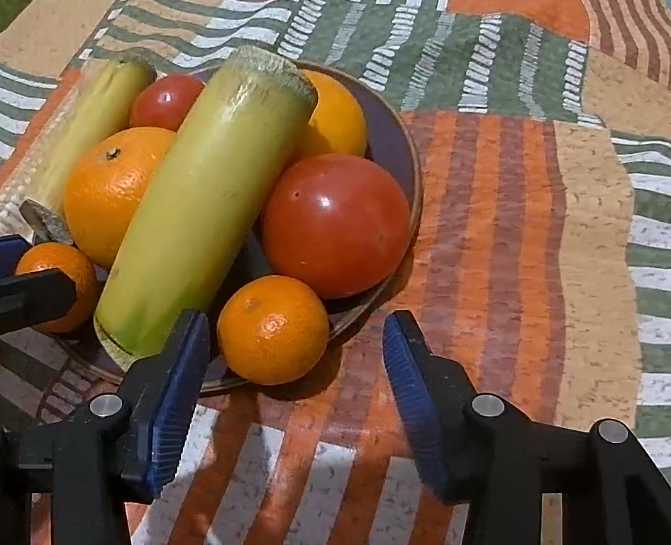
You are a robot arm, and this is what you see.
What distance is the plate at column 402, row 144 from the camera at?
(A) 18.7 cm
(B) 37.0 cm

A

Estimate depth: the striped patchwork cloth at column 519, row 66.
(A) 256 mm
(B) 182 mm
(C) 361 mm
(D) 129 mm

A

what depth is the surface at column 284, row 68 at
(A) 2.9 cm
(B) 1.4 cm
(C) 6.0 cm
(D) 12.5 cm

D

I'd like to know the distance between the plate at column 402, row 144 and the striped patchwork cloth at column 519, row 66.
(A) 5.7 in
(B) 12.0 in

A

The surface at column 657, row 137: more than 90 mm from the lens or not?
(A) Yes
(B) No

A

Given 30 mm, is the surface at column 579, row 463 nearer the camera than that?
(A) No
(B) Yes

A

